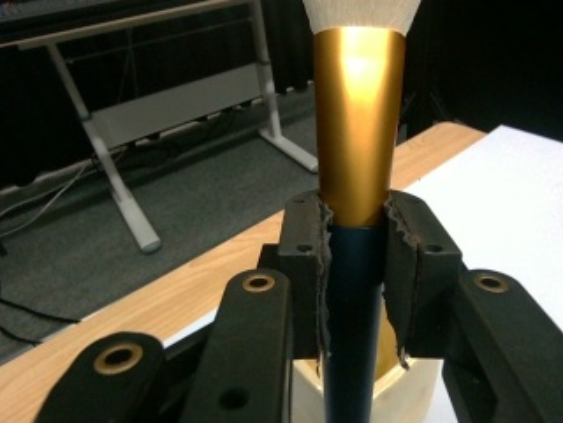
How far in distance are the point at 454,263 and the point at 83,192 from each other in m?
1.962

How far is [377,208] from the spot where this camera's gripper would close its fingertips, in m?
0.026

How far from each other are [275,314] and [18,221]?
1.966 meters

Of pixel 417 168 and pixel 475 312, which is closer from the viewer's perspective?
pixel 475 312

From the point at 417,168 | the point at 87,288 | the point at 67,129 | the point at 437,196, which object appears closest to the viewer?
the point at 437,196

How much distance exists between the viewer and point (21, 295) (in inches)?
53.00

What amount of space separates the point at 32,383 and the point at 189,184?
1.421 metres

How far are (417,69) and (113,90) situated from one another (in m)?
1.279

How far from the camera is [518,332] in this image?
5.5cm

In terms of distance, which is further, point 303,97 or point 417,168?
point 303,97

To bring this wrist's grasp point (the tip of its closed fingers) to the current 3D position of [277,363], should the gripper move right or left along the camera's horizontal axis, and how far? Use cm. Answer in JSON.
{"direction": "left", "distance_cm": 2.1}

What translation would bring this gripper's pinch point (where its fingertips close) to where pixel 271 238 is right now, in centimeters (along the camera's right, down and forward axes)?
(-3.0, 2.5, 34.3)

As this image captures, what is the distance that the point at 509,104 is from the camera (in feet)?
3.541

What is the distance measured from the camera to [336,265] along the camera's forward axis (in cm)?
9.1

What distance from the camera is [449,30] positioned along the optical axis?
1218mm

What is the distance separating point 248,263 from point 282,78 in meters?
2.089

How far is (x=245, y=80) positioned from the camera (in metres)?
1.699

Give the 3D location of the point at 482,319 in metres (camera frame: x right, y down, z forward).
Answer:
(0.032, 0.017, 0.058)

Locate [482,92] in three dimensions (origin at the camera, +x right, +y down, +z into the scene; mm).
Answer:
(645, -381, 1164)

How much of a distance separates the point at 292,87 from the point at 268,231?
6.893ft

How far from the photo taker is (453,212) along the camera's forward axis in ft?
1.363

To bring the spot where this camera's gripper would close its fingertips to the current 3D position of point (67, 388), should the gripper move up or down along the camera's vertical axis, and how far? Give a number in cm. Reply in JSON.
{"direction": "down", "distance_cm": 1.6}

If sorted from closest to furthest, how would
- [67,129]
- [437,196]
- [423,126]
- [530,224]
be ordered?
[530,224] < [437,196] < [423,126] < [67,129]

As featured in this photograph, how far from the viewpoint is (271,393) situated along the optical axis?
0.157ft

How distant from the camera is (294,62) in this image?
7.606 feet

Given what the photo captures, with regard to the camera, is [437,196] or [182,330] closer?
[182,330]

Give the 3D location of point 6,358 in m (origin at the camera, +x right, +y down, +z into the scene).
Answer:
(-0.778, 0.418, 1.156)
